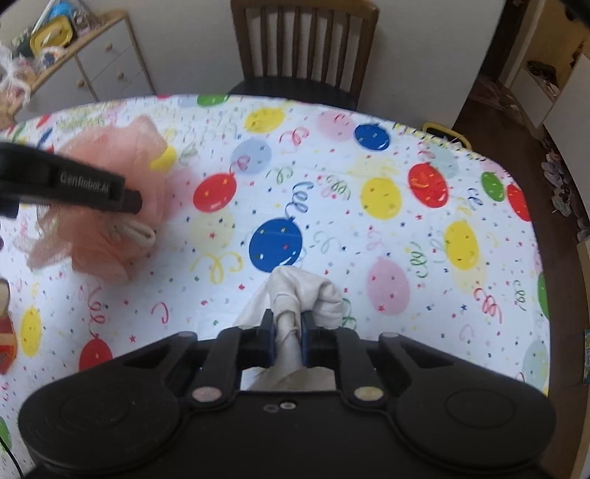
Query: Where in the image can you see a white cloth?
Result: 298,294
